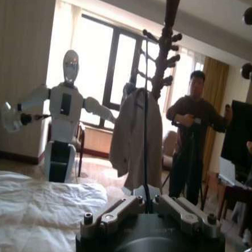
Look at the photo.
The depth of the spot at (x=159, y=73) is 46 in.
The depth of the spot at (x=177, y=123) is 88 in.
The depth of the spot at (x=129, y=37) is 178 in.
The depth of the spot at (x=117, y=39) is 175 in.
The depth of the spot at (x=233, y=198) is 106 in.
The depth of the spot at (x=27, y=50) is 122 in.
